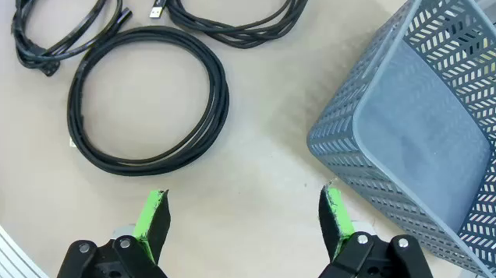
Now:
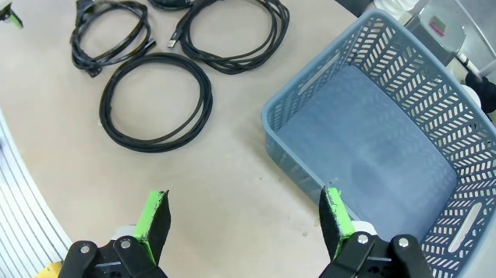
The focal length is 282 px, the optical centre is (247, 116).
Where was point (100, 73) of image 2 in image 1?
[60, 68]
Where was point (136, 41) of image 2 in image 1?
[102, 15]
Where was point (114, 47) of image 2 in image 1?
[74, 29]
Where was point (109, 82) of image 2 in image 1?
[74, 81]
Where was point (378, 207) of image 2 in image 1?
[429, 193]
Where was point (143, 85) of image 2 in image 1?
[124, 77]
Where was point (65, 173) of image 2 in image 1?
[42, 217]
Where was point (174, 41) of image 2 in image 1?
[159, 9]
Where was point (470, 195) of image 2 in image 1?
out of view
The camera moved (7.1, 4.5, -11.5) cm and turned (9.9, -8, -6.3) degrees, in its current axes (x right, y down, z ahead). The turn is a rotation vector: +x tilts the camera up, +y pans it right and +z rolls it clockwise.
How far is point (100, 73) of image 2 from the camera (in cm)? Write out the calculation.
Match in image 1: (60, 68)
Lens distortion: too large to triangulate
Depth by eye ≈ 42.1 cm
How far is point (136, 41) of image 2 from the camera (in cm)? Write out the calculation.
Match in image 1: (102, 15)
Lens distortion: too large to triangulate
Depth by eye ≈ 44.0 cm
